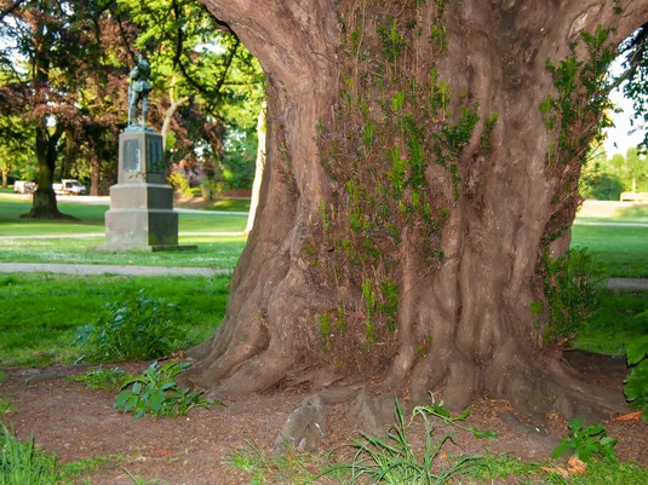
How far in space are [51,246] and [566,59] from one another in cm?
2096

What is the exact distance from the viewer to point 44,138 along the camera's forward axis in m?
42.4

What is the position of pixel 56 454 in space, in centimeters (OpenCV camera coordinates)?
(-136, 108, 395)

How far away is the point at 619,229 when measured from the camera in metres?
41.1

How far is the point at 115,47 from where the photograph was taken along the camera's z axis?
1035 inches

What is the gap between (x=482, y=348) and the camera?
480cm

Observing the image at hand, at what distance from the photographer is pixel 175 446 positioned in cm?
406

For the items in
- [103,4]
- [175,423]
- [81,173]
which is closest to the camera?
[175,423]

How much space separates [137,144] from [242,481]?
19.0 m

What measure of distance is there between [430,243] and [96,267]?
12.2 metres

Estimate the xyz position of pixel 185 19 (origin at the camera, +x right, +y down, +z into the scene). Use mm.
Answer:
(-1644, -2653, 9233)

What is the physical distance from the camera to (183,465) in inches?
150

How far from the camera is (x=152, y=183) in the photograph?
21.6m

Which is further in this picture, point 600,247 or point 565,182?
point 600,247

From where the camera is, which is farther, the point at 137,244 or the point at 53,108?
the point at 53,108

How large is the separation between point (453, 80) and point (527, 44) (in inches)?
26.9

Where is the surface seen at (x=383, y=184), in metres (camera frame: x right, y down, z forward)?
(0.35, -0.34, 4.58)

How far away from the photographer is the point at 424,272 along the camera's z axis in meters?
4.76

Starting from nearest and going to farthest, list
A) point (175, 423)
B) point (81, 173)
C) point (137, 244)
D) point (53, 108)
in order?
point (175, 423) < point (137, 244) < point (53, 108) < point (81, 173)

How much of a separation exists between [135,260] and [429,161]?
1409cm

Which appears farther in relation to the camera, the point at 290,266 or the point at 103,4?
the point at 103,4

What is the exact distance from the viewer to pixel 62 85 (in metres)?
38.4

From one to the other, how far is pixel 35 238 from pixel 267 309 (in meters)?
24.8
